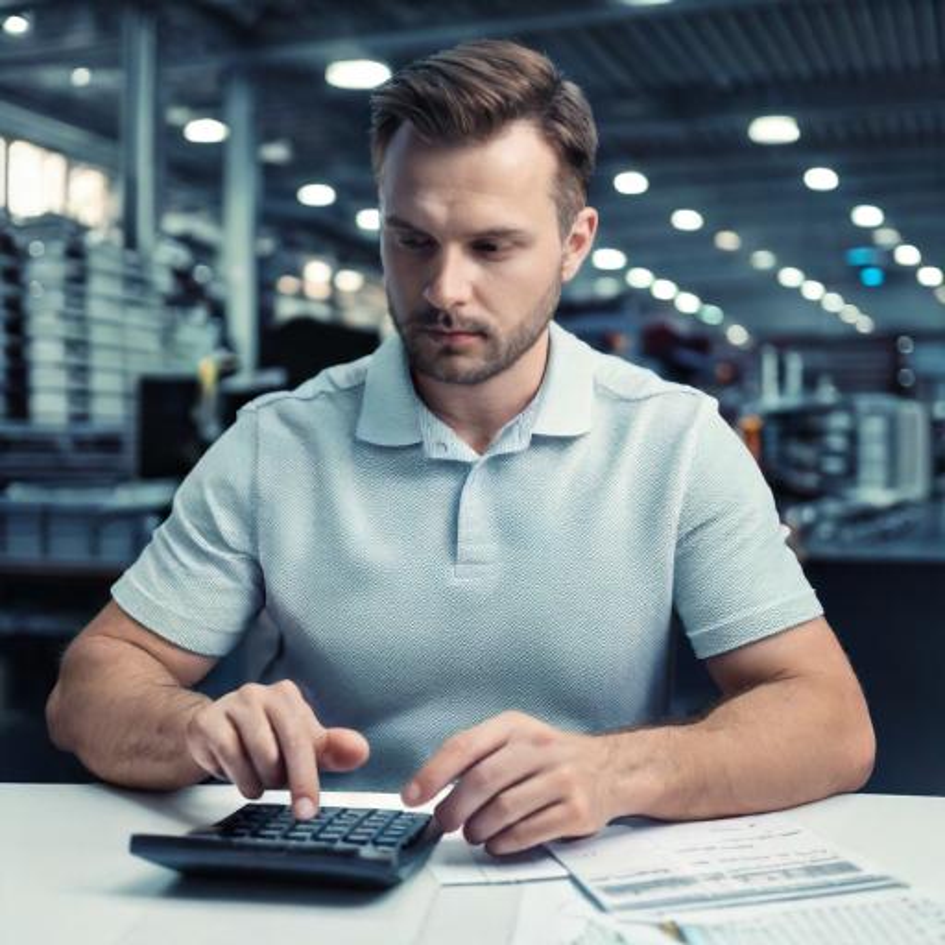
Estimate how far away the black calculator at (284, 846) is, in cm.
97.7
